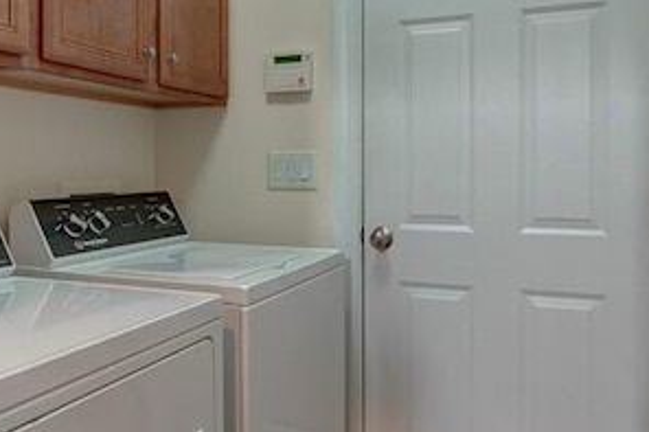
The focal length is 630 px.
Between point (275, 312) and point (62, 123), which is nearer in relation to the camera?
point (275, 312)

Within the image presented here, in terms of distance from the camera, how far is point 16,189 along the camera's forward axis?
1765 mm

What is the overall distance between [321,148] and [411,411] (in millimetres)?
900

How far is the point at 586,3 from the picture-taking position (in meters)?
1.82

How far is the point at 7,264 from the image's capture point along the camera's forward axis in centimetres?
153

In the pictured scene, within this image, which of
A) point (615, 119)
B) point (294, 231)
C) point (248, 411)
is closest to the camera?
point (248, 411)

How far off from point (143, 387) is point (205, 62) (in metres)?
1.26

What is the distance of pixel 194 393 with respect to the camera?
125cm

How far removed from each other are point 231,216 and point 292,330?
0.72 m

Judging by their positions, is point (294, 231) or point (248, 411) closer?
point (248, 411)

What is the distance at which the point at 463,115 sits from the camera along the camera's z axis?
1980 millimetres

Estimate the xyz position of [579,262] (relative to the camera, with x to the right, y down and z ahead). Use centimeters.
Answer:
(73, 12, 191)

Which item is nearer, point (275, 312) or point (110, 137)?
point (275, 312)

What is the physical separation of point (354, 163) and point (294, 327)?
65cm

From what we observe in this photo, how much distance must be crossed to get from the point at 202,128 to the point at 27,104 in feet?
2.15

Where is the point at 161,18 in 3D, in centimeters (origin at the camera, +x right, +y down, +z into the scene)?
(-50, -60, 181)

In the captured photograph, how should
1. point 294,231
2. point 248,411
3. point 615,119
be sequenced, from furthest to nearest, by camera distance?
point 294,231 > point 615,119 > point 248,411

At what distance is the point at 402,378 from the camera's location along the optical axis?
6.98 feet

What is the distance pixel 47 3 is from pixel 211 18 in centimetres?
77

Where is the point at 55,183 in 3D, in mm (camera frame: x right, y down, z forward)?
(-843, -107, 1904)

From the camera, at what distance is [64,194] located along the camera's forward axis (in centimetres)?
193

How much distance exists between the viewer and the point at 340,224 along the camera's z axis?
2.13 metres

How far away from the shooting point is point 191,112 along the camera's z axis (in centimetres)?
229
